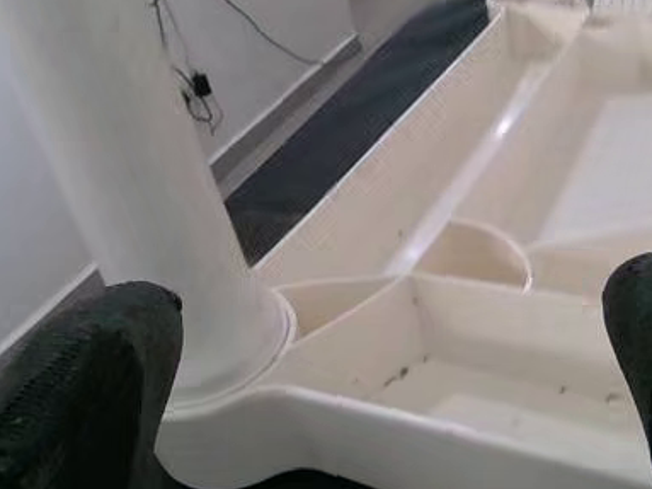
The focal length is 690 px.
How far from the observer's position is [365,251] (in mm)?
276

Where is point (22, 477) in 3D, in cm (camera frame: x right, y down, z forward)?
(-2.7, 2.1, 6.3)

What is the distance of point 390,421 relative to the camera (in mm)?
177

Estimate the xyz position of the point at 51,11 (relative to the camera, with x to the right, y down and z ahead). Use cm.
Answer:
(-6.8, -5.8, 16.9)

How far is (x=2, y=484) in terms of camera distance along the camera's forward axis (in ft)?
0.204

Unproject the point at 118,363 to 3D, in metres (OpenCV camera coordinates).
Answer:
(-0.024, 0.014, 0.080)

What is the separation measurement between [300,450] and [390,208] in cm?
12.2

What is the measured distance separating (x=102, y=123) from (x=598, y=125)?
254 millimetres

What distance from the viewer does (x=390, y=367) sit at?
0.227 metres

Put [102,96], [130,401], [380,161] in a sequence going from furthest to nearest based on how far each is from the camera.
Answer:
1. [380,161]
2. [102,96]
3. [130,401]

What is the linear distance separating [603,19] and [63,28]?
29.5cm

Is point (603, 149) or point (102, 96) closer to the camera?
point (102, 96)

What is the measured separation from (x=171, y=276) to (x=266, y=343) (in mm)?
35

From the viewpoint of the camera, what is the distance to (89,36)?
0.571 ft

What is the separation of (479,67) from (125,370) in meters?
0.324

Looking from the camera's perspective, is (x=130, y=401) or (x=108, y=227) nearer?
(x=130, y=401)

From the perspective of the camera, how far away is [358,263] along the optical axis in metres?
0.271

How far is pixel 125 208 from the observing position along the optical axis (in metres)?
0.189

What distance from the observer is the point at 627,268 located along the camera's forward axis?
0.306ft

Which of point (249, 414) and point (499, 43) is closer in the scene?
point (249, 414)

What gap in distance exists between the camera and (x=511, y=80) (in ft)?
1.282

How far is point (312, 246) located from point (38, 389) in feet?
0.611

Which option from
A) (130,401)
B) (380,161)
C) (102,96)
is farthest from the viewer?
(380,161)
